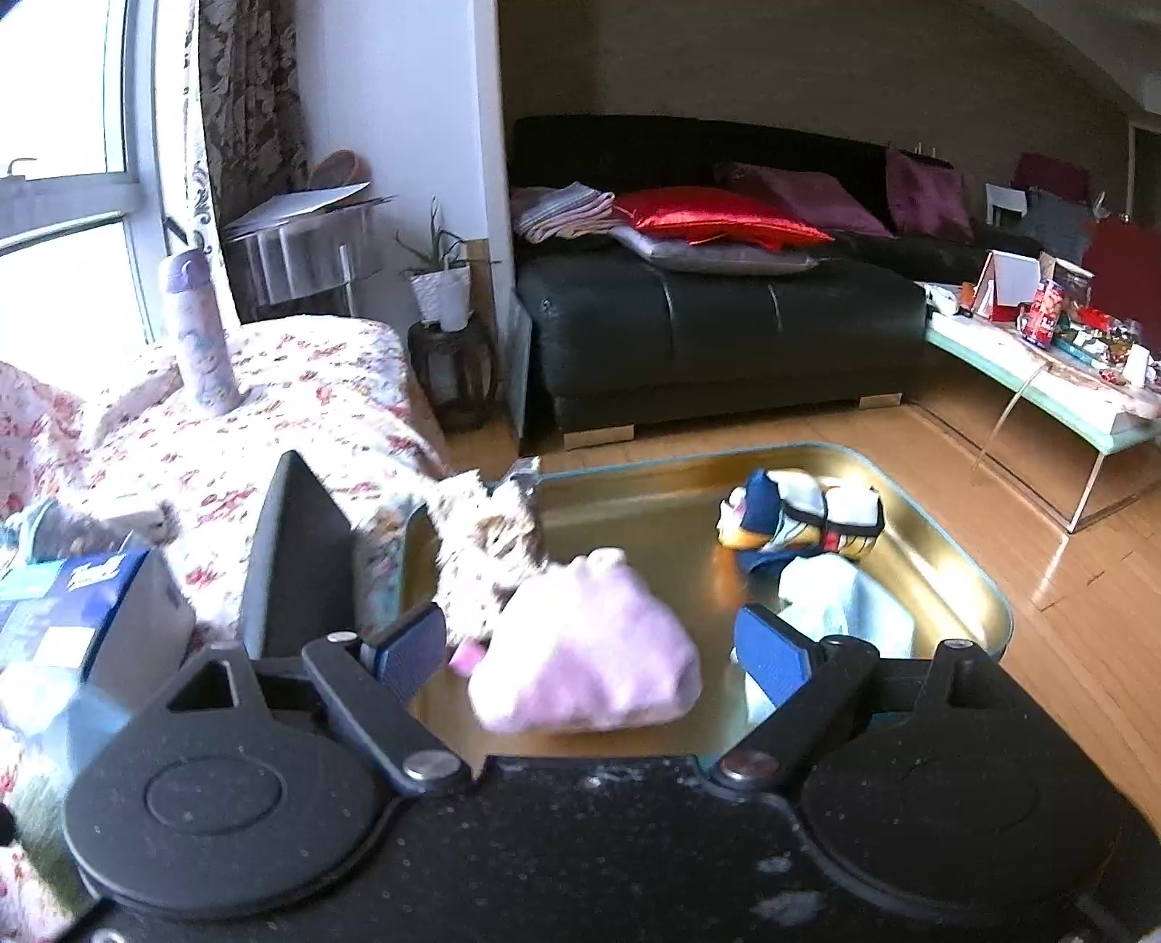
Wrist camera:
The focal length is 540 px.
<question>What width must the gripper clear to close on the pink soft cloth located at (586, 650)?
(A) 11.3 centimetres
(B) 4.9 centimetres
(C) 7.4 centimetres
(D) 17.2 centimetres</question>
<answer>(C) 7.4 centimetres</answer>
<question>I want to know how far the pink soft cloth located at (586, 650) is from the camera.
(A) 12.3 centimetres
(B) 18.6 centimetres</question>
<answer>(B) 18.6 centimetres</answer>
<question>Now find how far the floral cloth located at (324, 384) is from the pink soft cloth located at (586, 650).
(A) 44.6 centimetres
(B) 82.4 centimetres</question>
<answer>(A) 44.6 centimetres</answer>
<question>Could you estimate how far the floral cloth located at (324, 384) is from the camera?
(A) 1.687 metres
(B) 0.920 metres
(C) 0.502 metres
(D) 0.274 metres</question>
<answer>(C) 0.502 metres</answer>
